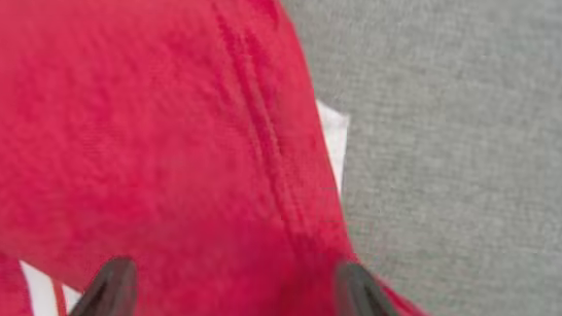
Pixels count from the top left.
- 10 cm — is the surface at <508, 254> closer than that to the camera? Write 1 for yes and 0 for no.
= 0
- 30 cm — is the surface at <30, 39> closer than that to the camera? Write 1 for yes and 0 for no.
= 1
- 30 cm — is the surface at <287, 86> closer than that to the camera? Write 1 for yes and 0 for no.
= 1
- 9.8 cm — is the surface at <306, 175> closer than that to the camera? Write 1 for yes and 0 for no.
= 0
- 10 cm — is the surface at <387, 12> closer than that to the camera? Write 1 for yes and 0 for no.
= 0
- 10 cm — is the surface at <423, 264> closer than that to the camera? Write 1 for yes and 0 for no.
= 0
